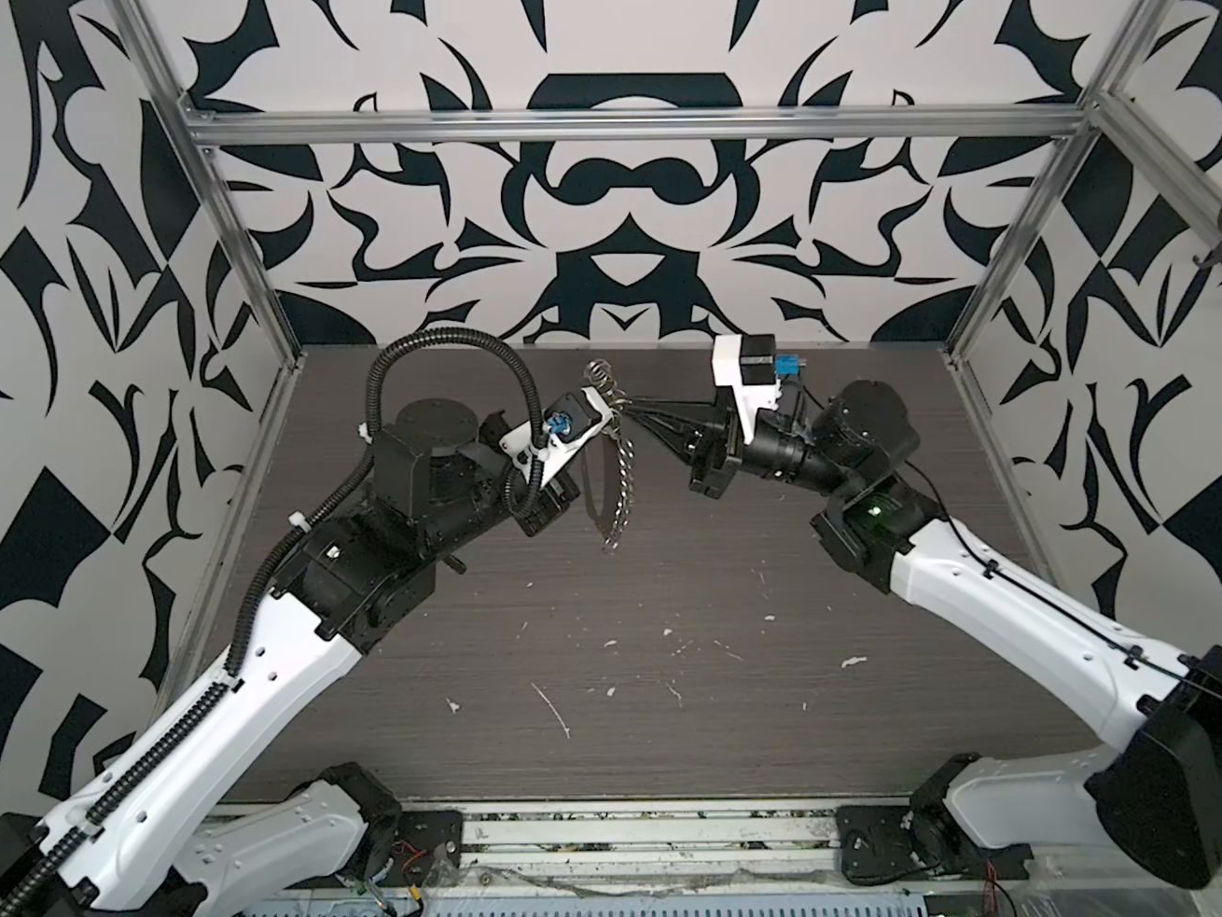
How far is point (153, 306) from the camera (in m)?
0.904
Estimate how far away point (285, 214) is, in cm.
106.2
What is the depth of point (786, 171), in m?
1.027
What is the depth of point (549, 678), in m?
0.879
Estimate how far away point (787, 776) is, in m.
0.808
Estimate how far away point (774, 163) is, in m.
1.011
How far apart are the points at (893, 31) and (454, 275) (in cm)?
70.9
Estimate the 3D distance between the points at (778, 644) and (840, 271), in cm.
61.8
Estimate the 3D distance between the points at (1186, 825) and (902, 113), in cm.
84.9
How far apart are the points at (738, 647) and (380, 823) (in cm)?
46.1
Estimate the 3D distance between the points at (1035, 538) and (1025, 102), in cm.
61.7
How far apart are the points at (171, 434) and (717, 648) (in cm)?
77.4
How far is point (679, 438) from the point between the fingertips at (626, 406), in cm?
5.8
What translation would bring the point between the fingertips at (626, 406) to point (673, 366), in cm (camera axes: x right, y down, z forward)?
3.2, -2.9, -8.3
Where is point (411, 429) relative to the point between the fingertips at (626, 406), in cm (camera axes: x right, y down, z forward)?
-15.2, 1.9, -13.9
